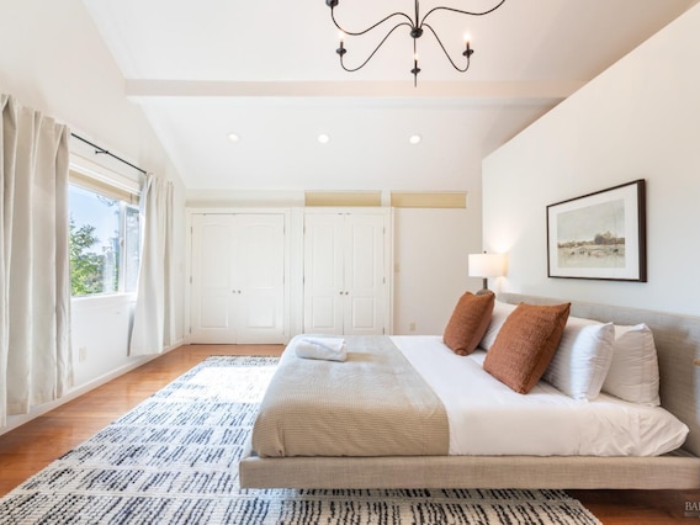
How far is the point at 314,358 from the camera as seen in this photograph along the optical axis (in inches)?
90.3

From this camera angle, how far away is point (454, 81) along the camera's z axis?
3.38 m

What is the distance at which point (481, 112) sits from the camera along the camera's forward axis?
3.98 m

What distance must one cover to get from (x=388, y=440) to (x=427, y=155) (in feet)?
12.5

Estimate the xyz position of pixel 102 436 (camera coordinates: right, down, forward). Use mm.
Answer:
(-1610, 1134, 2155)

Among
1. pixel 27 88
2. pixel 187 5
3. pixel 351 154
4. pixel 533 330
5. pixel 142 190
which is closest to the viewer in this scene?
pixel 533 330

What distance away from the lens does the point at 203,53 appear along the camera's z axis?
3.15 metres

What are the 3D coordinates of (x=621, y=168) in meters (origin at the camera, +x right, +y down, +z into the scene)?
(1.70, -0.59, 2.24)

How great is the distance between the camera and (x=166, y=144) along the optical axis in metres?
4.24

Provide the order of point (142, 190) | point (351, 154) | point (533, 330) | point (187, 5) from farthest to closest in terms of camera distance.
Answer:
1. point (351, 154)
2. point (142, 190)
3. point (187, 5)
4. point (533, 330)

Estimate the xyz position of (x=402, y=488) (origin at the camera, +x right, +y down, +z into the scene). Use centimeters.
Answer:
(23, 102, 156)

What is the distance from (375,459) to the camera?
5.06 feet

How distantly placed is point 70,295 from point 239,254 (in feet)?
8.16

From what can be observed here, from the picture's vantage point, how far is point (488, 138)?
4314 mm

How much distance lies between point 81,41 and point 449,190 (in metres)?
4.46

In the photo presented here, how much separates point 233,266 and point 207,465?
3.37m

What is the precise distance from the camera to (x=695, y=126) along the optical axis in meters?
1.80

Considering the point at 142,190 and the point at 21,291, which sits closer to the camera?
the point at 21,291

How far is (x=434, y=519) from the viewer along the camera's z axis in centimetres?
154

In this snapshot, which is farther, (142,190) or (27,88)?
(142,190)

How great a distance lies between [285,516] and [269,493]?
0.61 feet

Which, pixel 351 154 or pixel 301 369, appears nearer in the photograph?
pixel 301 369

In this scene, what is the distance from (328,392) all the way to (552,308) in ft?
4.28
